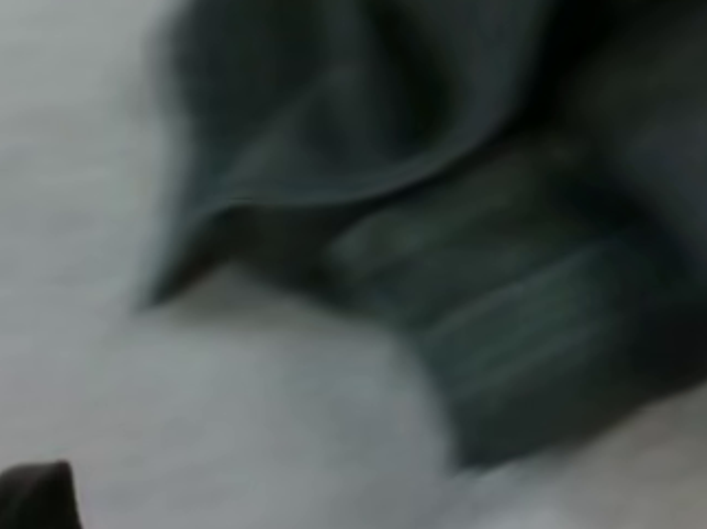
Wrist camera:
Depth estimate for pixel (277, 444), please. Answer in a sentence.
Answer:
It's roughly 38.6cm from the lens.
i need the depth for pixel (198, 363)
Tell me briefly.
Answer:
About 40.9cm from the camera.
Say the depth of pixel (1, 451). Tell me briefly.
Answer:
Roughly 42.0cm from the viewpoint.
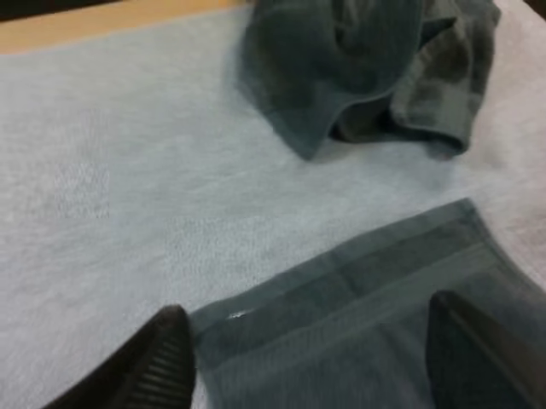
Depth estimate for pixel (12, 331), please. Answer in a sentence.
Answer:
It's roughly 34.0cm from the lens.
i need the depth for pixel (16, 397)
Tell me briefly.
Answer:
About 31.6cm from the camera.
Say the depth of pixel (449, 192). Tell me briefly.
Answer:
Roughly 44.6cm from the viewpoint.
